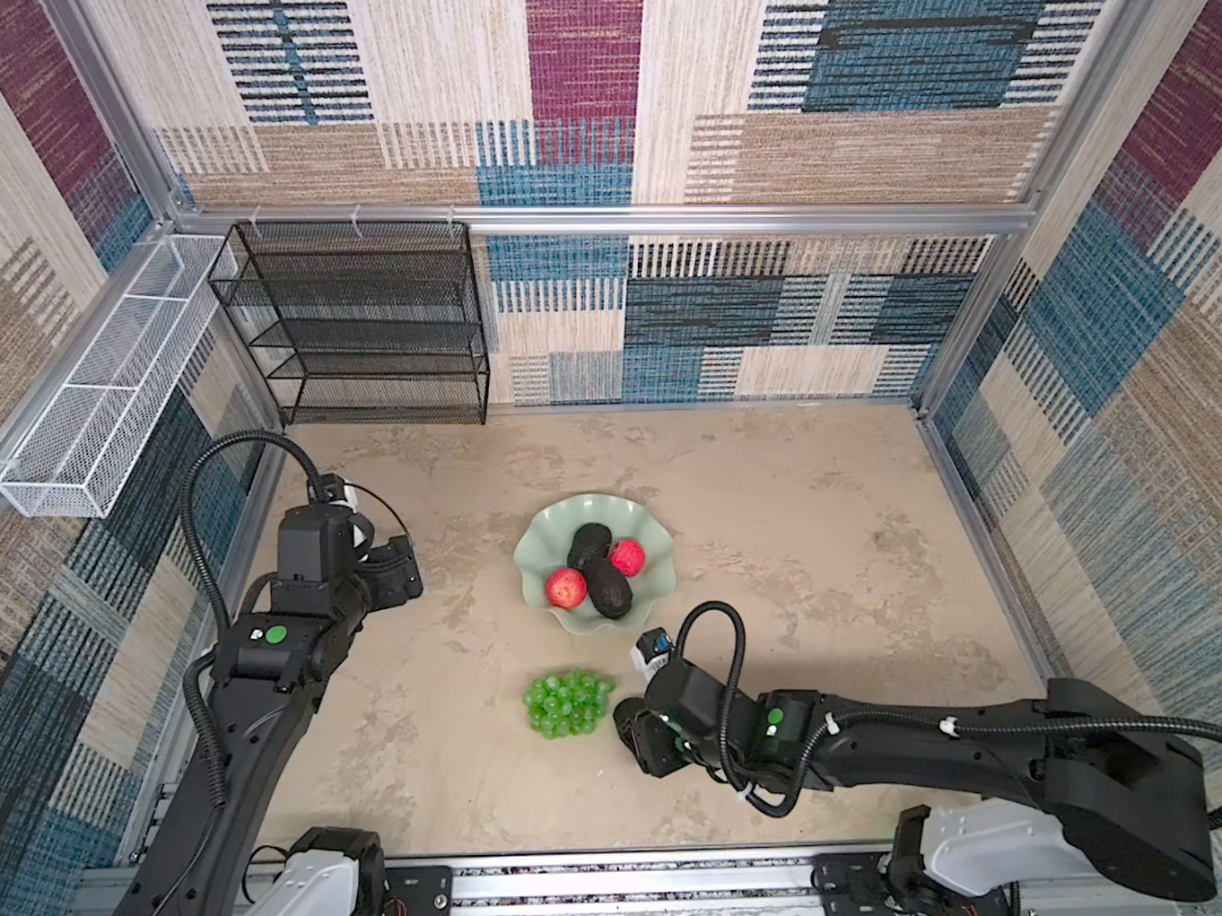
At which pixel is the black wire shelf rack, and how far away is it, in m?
(379, 320), 1.123 m
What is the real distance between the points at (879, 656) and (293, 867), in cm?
74.9
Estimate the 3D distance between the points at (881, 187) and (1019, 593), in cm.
63.6
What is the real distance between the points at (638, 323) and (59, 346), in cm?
78.8
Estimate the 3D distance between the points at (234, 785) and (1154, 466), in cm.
97.1
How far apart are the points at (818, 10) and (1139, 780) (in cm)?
81.3
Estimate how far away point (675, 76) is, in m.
0.833
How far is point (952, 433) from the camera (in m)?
1.210
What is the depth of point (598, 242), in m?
1.026
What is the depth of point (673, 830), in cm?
80.0
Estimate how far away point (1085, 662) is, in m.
0.904
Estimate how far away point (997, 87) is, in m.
0.855
